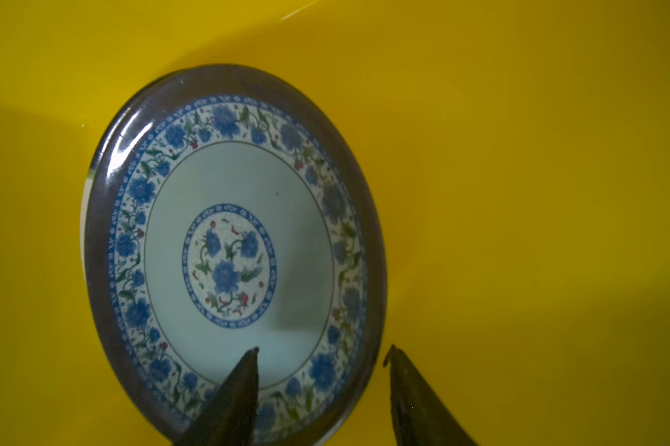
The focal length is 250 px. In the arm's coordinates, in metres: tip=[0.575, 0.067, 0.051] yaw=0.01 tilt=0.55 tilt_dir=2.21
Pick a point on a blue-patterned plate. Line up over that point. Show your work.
Blue-patterned plate: at (228, 251)
Where the gripper would land: (324, 359)
Gap right in the image ≈ -0.050 m
Gap up in the image ≈ 0.036 m
Image right, in the arm's axes = (cos(yaw), sin(yaw)) = (cos(0.01), sin(0.01)) = (1.000, 0.010)
Image up, in the arm's axes = (-sin(yaw), cos(yaw)) = (-0.010, 1.000)
Move = gap right · image right + gap up · image up = -0.050 · (1.000, 0.010) + 0.036 · (-0.010, 1.000) = (-0.050, 0.035) m
Goal = tip + move = (0.575, 0.067) + (-0.050, 0.035) = (0.525, 0.102) m
Length of the move = √((-0.050)² + 0.035²) = 0.061 m
Lined up to begin with (within 0.02 m)? 0.061 ≥ 0.02, so no
